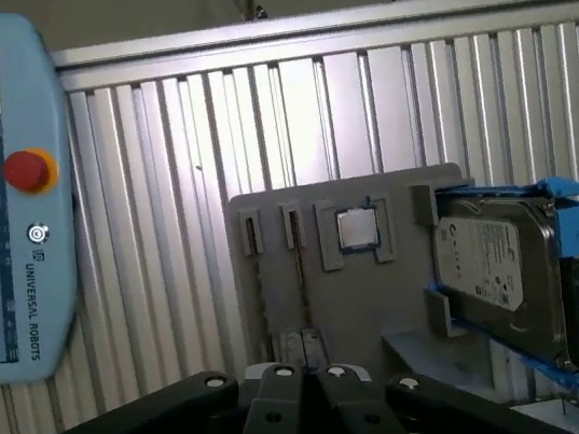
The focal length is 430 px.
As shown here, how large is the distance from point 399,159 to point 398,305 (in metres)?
0.129

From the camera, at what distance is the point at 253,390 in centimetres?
11.3

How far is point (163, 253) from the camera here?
14.51 inches

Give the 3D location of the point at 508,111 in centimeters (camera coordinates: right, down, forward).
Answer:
(19.5, -9.4, 38.9)

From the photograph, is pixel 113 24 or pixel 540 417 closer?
pixel 540 417

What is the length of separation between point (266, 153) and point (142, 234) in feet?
0.423

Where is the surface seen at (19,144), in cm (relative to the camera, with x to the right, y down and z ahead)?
(-21.0, -5.6, 32.1)

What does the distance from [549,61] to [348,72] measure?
0.181m

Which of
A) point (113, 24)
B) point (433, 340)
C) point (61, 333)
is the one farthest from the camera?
point (113, 24)

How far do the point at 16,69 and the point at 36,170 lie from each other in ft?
0.274

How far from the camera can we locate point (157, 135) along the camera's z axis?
1.188ft

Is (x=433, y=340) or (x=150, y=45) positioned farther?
(x=433, y=340)

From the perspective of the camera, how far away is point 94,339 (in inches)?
14.39

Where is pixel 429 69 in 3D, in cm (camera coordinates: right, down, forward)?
(12.4, -13.1, 38.5)

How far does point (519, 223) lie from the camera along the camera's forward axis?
258mm

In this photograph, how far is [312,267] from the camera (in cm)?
37.1

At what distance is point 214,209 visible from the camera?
370 millimetres

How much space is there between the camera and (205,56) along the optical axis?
36.2 centimetres

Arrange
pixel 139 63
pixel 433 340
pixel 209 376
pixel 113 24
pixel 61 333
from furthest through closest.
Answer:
pixel 113 24 > pixel 433 340 > pixel 139 63 > pixel 61 333 > pixel 209 376

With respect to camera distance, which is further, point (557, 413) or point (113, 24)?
point (113, 24)

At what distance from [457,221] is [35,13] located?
48.27 inches

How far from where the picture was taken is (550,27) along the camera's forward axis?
38.8 cm
